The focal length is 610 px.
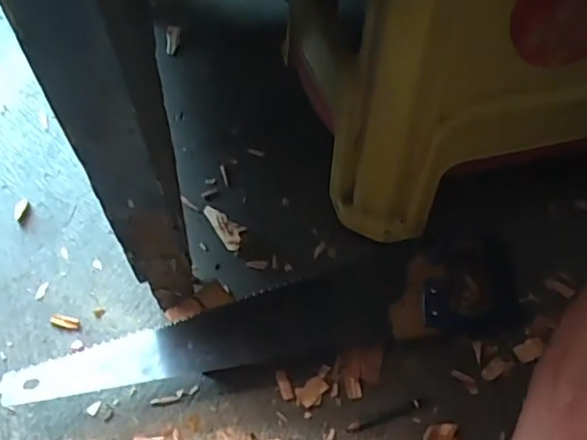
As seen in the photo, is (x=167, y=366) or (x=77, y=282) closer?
(x=167, y=366)

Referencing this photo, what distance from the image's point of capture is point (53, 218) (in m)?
0.69

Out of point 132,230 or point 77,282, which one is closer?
point 132,230

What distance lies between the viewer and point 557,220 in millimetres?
692

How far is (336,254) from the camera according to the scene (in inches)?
25.47

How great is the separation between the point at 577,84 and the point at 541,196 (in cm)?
15.6

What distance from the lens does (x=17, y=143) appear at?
29.28 inches

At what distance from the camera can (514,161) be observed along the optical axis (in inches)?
23.34

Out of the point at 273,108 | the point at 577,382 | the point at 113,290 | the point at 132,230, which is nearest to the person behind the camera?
the point at 577,382

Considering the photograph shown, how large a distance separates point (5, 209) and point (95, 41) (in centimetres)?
39.4

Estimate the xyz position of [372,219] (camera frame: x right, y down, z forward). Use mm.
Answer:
(82, -1, 634)

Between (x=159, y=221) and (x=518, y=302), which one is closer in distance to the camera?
(x=159, y=221)

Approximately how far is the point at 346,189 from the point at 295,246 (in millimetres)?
86

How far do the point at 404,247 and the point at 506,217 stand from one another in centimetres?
13.2

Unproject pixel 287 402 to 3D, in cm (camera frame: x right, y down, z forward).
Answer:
(-0.6, 17.0, 57.0)

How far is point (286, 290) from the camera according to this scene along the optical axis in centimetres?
60.7

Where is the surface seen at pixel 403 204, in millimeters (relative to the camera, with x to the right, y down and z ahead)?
(110, -16, 611)

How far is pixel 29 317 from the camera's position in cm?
62.0

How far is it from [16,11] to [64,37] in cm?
2.8

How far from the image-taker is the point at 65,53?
1.217 feet

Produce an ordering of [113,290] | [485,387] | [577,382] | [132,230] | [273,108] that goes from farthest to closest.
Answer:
[273,108], [113,290], [485,387], [132,230], [577,382]

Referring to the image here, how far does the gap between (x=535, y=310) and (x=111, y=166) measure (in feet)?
1.42

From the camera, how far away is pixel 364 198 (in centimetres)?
61.7
